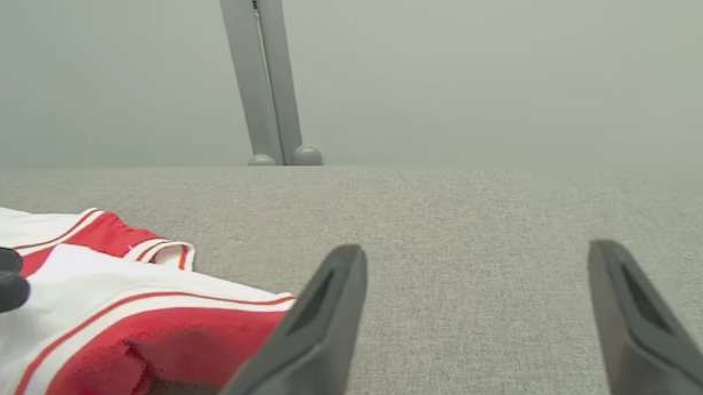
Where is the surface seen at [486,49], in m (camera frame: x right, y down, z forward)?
(0.175, -0.192, 0.715)

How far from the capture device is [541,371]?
0.250 meters

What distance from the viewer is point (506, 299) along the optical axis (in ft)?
0.972

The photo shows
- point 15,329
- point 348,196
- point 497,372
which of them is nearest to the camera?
point 15,329

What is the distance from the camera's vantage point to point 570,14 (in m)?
0.682

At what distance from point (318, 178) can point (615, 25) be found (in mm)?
477

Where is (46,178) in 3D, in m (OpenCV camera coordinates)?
(-0.243, -0.015, 0.504)

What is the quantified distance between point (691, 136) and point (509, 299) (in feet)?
2.040

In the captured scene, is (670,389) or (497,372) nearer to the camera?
(670,389)

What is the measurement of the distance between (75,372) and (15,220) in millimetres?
254

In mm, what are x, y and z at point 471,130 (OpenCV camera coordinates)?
(168, -93, 771)

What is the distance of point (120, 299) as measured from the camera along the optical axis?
224 millimetres

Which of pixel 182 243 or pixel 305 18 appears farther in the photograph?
pixel 305 18

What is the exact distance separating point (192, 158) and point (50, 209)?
368 millimetres

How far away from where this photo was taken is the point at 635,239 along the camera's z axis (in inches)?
13.21

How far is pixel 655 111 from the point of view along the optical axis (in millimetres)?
731

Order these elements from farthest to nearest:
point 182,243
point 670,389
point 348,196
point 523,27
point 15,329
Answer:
1. point 523,27
2. point 348,196
3. point 182,243
4. point 15,329
5. point 670,389

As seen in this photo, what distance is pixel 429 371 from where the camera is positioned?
259 mm

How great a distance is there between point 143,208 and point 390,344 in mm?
232

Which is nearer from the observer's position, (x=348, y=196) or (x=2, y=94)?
(x=348, y=196)

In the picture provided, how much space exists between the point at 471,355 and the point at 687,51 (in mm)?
636

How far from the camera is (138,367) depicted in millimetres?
229

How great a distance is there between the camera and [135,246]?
35.4cm
